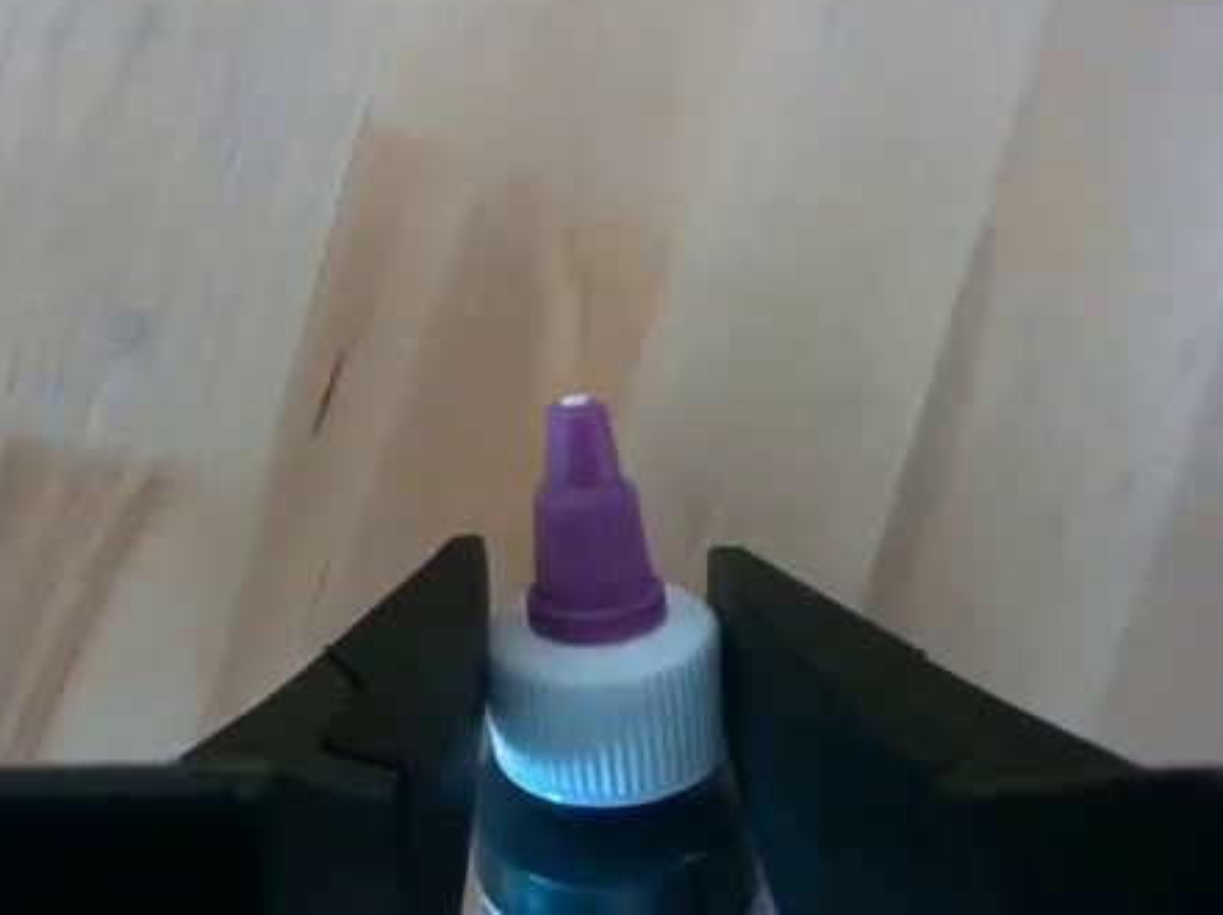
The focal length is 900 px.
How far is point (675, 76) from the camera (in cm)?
11.7
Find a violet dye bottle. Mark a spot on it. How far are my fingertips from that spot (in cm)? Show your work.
Where the fingertips would meet: pixel (599, 581), depth ~ 11.0 cm
Violet dye bottle: pixel (608, 822), depth ~ 9.0 cm
Forward = object depth - fingertip depth = 9.0 - 11.0 = -2.0 cm
Right of the fingertips ~ -0.1 cm
Down from the fingertips ~ 2.1 cm
Distance = sqrt(forward**2 + right**2 + down**2) = sqrt((-2.0)**2 + (-0.1)**2 + 2.1**2) = 2.9 cm
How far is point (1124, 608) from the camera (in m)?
0.139
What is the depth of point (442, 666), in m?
0.074
